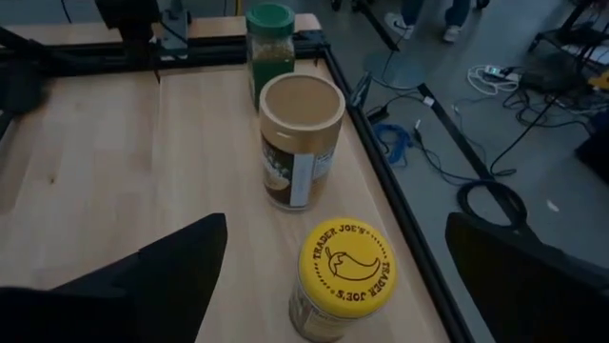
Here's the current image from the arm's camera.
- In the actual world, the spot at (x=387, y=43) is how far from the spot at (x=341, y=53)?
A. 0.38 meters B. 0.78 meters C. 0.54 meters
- A
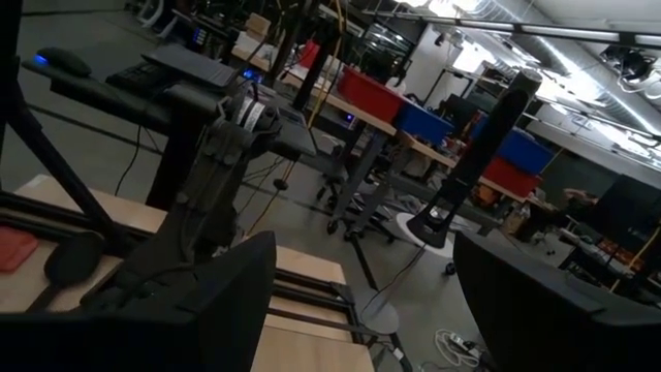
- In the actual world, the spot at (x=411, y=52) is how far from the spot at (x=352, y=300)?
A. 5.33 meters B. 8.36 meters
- A
